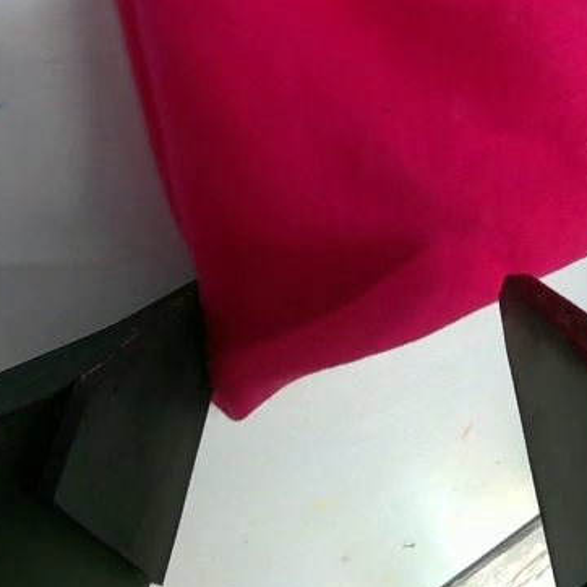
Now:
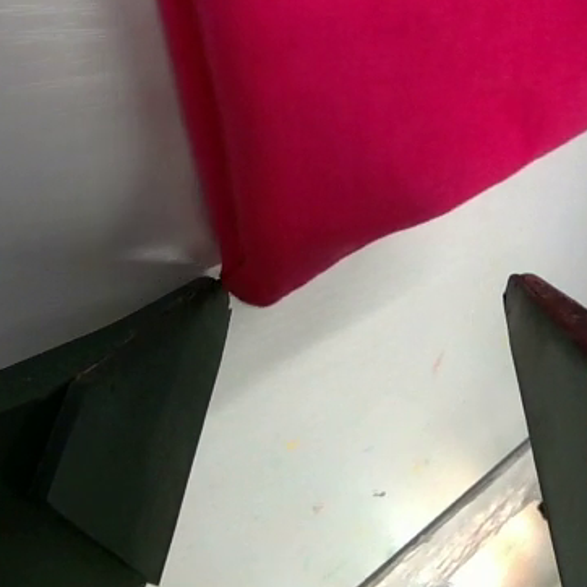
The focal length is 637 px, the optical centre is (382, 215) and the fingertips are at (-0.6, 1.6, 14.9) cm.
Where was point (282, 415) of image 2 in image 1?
[311, 480]
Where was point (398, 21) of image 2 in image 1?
[373, 175]
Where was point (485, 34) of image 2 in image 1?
[464, 185]
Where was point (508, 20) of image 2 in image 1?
[488, 172]
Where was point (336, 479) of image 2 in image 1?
[363, 533]
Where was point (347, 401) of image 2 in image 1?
[373, 466]
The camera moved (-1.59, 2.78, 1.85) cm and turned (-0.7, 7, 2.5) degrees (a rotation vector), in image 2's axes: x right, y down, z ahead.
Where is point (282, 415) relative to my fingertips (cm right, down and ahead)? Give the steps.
Same point in image 1: (311, 480)
Lens distortion: small
Without the rotation = (311, 480) rotated by (0.7, -7, -2.5) degrees = (243, 481)
Shift in y = 481 - 415 = 66 px
Pixels from centre = 481 - 215 = 266 px
Depth = (focal length * move down - pixels from centre * move ahead) / shift = (637 * 2.78 - 266 * 1.85) / 66 = (1770.86 - 492.1) / 66 = 1278.76 / 66 = 19.4 cm
Right of the camera = (x - centre x) * depth / focal length = (282 - 382) * 19.4 / 637 = -3.0 cm
Down from the camera = (y - centre y) * depth / focal length = (415 - 215) * 19.4 / 637 = 6.1 cm
Offset = (right, down, depth) - fingertips = (-3.0, 6.1, 19.4) - (-0.6, 1.6, 14.9) = (-2.4, 4.5, 4.5) cm
Between the fingers? no
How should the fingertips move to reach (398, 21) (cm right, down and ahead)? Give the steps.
Same point in image 1: (373, 175)
Lens distortion: small
Without the rotation = (373, 175) rotated by (0.7, -7, -2.5) degrees = (293, 169)
Shift in y = 169 - 21 = 148 px
Pixels from centre = 169 - 215 = -46 px
Depth = (focal length * move down - pixels from centre * move ahead) / shift = (637 * 2.78 - (-46) * 1.85) / 148 = (1770.86 - (-85.1)) / 148 = 1855.96 / 148 = 12.5 cm
Right of the camera = (x - centre x) * depth / focal length = (398 - 382) * 12.5 / 637 = 0.3 cm
Down from the camera = (y - centre y) * depth / focal length = (21 - 215) * 12.5 / 637 = -3.8 cm
Offset = (right, down, depth) - fingertips = (0.3, -3.8, 12.5) - (-0.6, 1.6, 14.9) = (0.9, -5.4, -2.4) cm
Between the fingers? no
